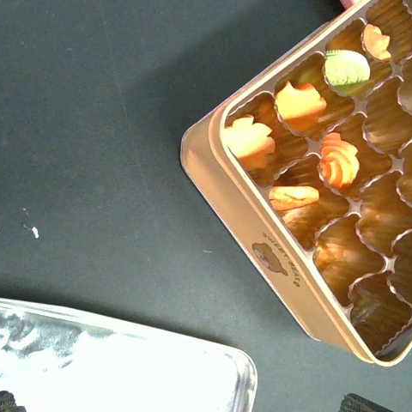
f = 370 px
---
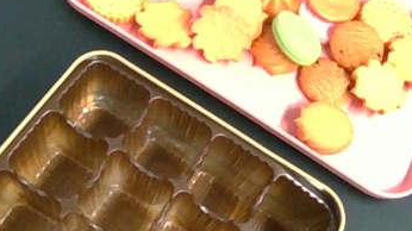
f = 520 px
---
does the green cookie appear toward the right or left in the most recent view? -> Right
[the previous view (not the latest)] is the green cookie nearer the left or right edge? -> Right
